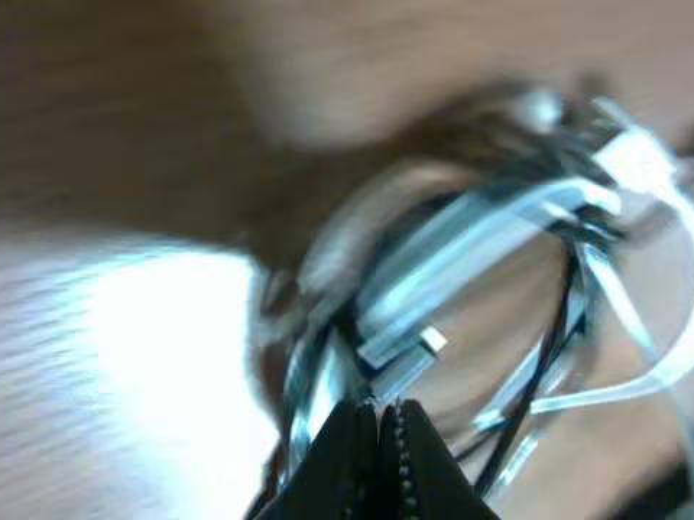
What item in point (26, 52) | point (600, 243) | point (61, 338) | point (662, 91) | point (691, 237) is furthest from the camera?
point (691, 237)

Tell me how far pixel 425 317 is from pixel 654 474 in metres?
0.329

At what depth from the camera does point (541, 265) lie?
15.1 cm

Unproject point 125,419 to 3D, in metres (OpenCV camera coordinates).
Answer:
(-0.053, 0.038, 0.116)

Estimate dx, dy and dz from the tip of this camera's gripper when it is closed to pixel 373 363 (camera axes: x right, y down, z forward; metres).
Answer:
(0.002, -0.005, 0.037)

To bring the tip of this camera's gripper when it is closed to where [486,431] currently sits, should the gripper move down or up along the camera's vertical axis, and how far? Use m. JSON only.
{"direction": "down", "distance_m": 0.037}

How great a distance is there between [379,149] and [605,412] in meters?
0.213

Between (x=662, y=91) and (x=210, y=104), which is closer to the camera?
(x=210, y=104)

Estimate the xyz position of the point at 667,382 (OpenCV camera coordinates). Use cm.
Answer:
(18.4, 7.0, 25.6)

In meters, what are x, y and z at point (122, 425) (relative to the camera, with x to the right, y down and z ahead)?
(-0.054, 0.040, 0.116)

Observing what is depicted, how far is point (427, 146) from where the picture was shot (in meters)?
0.111

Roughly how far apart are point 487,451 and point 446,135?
14.9 cm

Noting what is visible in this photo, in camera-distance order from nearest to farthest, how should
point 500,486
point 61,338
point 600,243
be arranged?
point 61,338 < point 600,243 < point 500,486

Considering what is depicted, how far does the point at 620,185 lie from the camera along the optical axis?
14.6 centimetres

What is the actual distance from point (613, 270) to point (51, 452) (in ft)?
0.608

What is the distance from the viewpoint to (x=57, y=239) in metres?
0.090

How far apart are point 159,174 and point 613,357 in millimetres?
208

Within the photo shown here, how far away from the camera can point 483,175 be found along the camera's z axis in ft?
0.392

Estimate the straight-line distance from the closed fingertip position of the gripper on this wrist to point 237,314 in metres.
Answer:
0.042

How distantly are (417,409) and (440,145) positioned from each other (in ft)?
0.202

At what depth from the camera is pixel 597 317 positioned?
0.184 m

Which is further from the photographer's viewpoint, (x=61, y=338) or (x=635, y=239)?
(x=635, y=239)

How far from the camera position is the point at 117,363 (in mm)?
108

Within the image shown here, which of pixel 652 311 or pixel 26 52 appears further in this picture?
pixel 652 311

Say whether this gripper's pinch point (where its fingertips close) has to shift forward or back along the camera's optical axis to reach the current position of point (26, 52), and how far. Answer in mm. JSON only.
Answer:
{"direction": "back", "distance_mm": 20}

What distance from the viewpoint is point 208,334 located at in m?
0.114

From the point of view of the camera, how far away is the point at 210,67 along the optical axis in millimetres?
85
